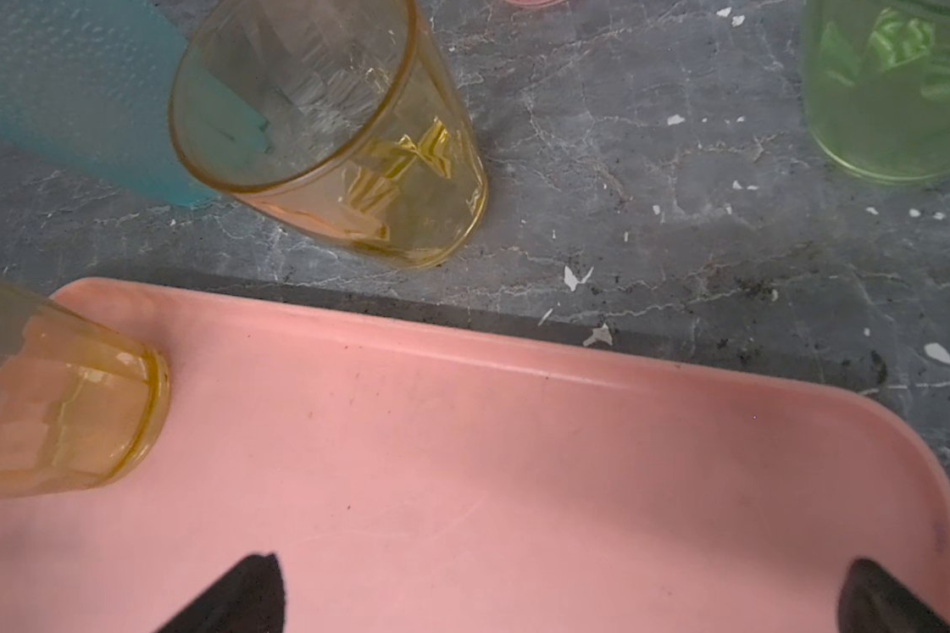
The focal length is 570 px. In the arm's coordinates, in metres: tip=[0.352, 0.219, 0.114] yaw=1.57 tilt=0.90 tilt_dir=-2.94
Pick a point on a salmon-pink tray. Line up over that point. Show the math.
Salmon-pink tray: pixel (563, 534)
Going straight down, the gripper lands at: (627, 552)
Offset right in the picture ~ -0.021 m
Offset up in the picture ~ 0.005 m
Picture right, in the arm's axes = (cos(yaw), sin(yaw)) = (cos(1.57), sin(1.57)) = (0.001, 1.000)
Picture up, in the arm's axes = (-sin(yaw), cos(yaw)) = (-1.000, 0.001)
Move = offset right * picture right + offset up * picture up = -0.021 * (0.001, 1.000) + 0.005 * (-1.000, 0.001) = (-0.005, -0.021) m
Goal = tip + move = (0.352, 0.219) + (-0.005, -0.021) = (0.347, 0.198) m
Length of the move = sqrt((-0.005)**2 + (-0.021)**2) = 0.022 m
Already lined up (within 0.02 m)? 0.022 >= 0.02, so no
